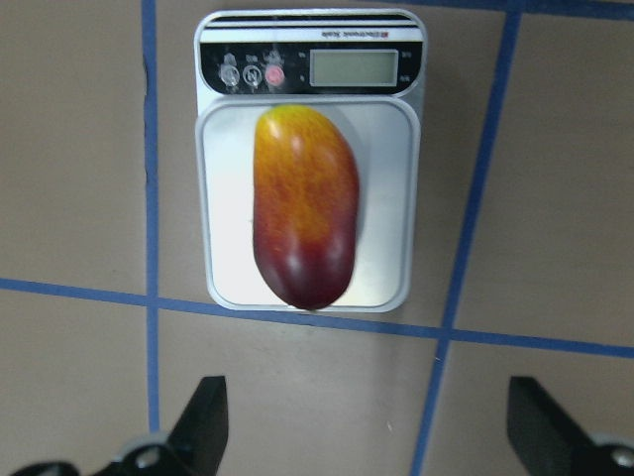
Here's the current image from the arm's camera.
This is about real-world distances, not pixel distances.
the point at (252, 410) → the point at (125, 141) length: 0.241 meters
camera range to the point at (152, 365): 0.388 meters
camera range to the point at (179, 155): 0.334 meters
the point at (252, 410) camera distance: 0.395 meters
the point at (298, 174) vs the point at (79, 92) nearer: the point at (298, 174)
